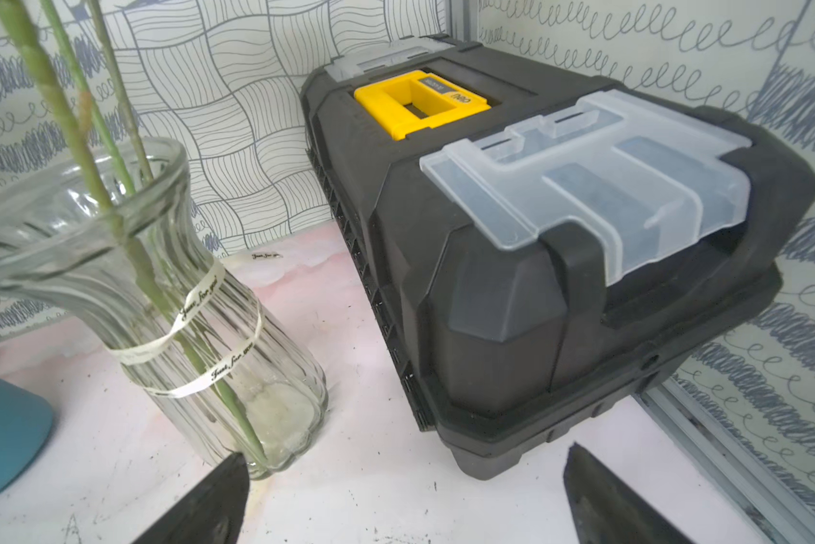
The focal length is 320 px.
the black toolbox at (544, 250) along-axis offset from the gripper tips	4.8 centimeters
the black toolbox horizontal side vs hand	Right
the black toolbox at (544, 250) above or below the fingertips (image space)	Above
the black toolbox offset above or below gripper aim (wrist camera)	4.5 centimeters up
